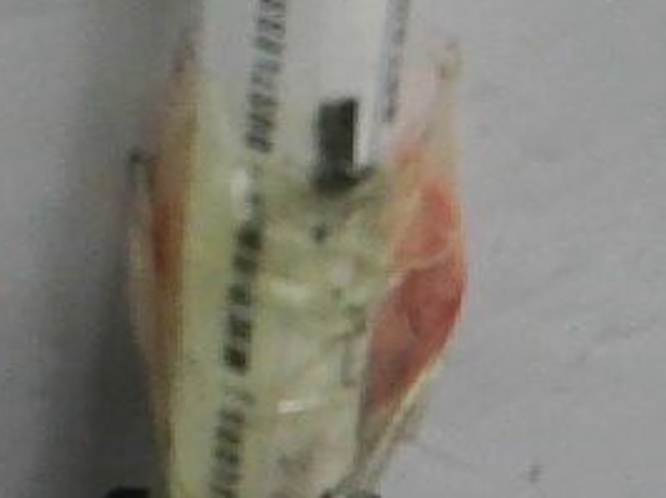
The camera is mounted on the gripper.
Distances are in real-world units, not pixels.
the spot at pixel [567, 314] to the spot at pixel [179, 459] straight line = 4.7 cm
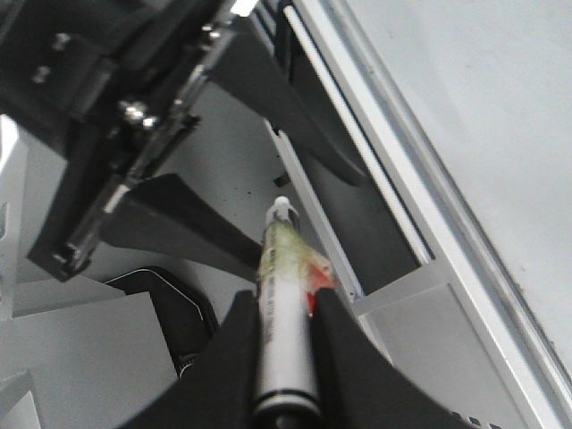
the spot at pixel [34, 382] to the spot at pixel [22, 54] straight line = 51.9 cm
